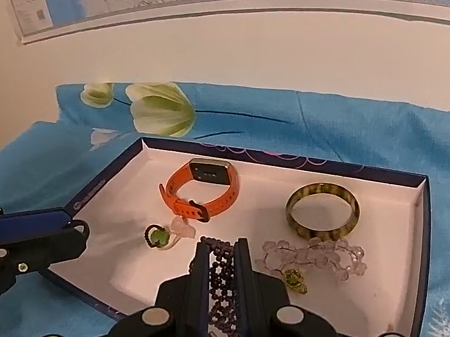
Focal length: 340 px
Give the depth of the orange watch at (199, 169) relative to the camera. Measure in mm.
326 mm
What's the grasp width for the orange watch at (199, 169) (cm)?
6.8 cm
